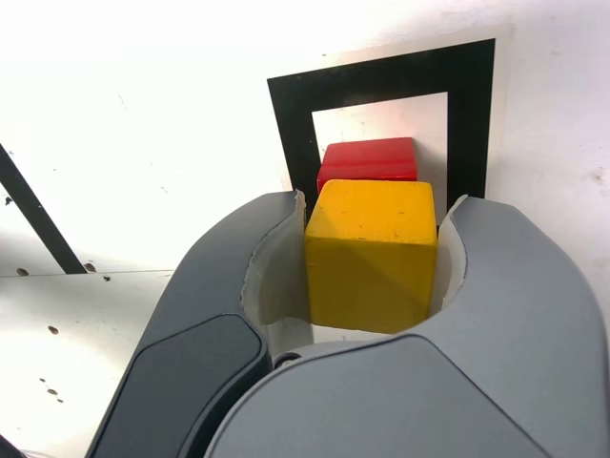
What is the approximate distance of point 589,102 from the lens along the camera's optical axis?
0.505 feet

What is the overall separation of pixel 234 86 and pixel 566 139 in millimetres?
153

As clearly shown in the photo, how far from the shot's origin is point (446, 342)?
6.1cm

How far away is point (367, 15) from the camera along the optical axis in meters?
0.151

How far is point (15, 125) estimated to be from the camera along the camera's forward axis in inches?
8.30

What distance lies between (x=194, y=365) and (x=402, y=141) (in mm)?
140

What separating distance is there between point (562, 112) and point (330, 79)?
101 mm

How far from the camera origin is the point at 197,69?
0.175 m

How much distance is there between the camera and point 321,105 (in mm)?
174

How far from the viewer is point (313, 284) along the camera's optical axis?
0.117 meters

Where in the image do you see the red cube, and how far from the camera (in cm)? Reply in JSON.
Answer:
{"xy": [369, 160], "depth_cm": 15.7}

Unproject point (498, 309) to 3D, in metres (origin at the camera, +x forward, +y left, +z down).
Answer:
(0.066, -0.035, 0.014)

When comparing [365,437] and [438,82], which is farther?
[438,82]

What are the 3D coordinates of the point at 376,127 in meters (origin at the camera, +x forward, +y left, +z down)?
(0.176, -0.035, -0.048)

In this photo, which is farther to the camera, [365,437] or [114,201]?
[114,201]

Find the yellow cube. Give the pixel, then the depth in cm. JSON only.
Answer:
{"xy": [373, 259], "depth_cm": 10.7}

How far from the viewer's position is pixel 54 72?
0.188 meters

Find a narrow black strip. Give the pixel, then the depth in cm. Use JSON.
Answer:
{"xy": [33, 214], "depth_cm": 24.7}

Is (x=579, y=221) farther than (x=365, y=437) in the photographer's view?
Yes

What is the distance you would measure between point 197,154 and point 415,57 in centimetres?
11.7
